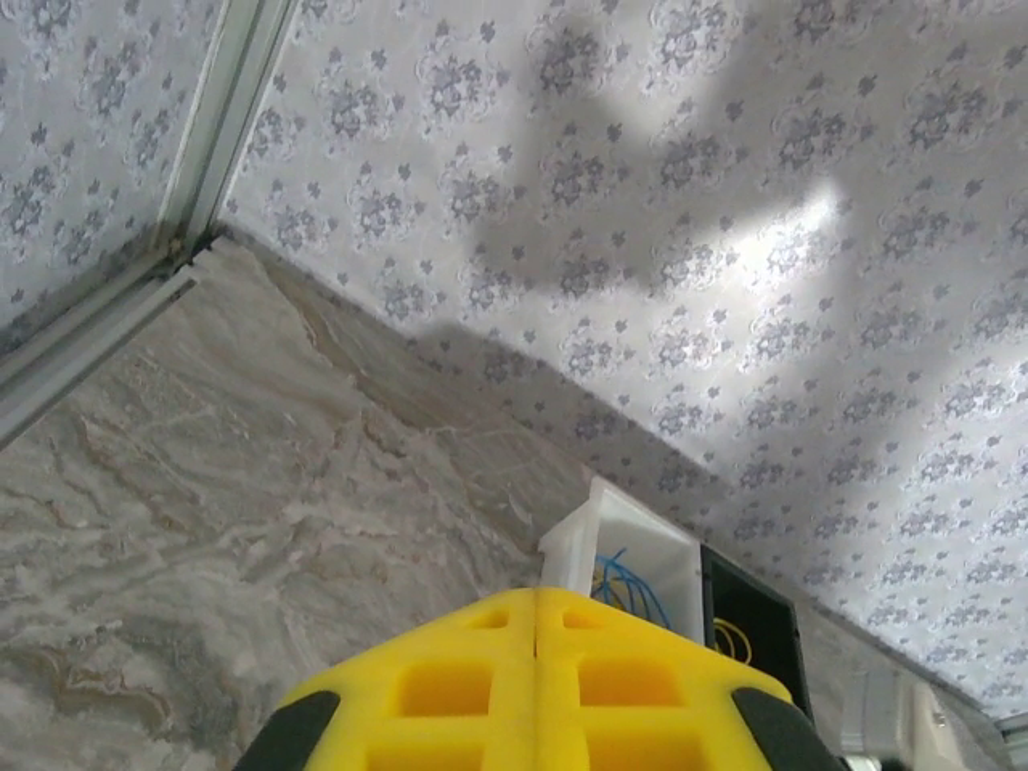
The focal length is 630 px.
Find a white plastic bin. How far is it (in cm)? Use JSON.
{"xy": [612, 522], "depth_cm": 55.4}
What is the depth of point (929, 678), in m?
0.831
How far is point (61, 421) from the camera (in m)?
0.392
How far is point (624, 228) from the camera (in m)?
0.524
